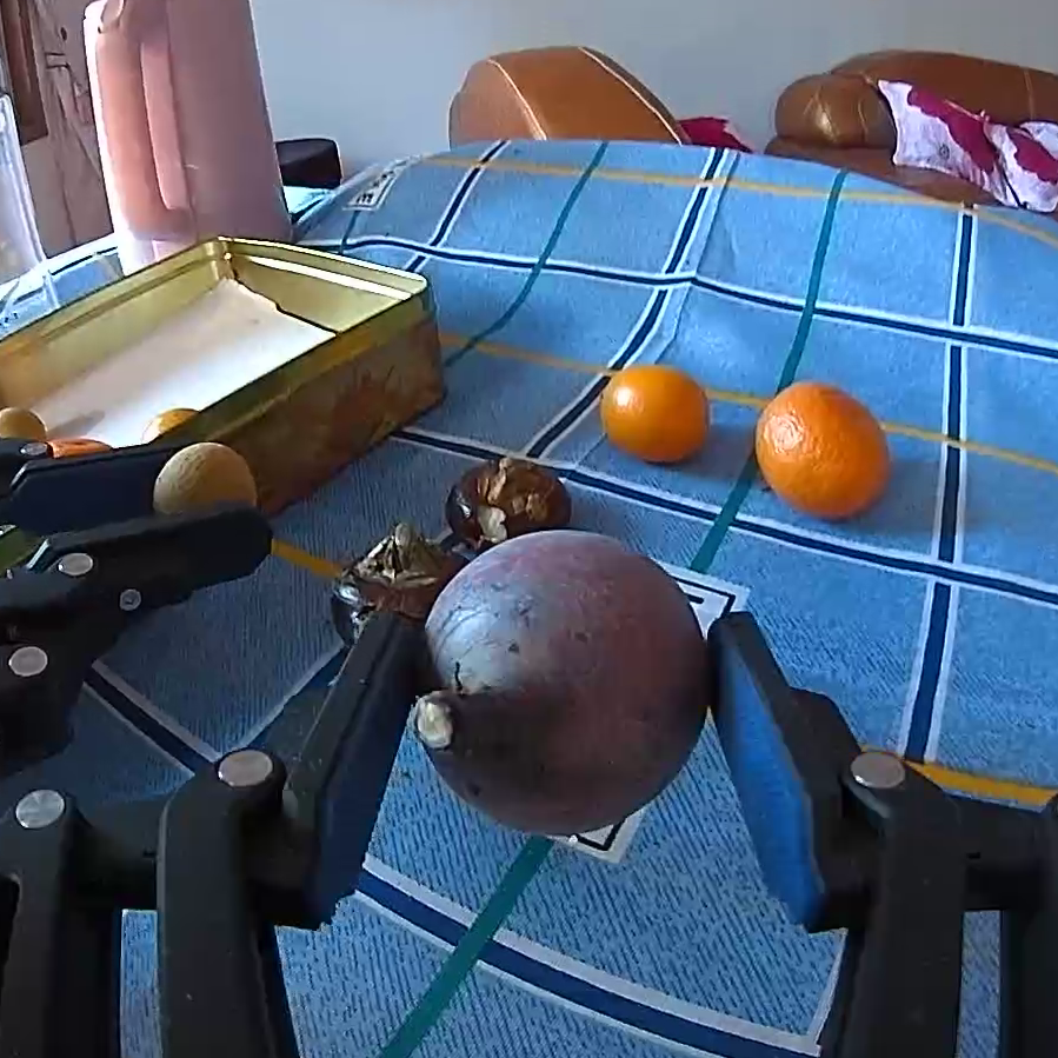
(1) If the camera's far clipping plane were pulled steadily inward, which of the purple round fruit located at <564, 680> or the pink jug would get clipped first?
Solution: The pink jug.
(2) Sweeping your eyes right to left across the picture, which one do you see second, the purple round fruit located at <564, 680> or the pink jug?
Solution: The pink jug.
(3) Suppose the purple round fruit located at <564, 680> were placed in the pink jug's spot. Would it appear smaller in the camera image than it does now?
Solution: Yes.
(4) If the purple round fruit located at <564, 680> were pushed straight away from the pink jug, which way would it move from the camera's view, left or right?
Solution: Right.
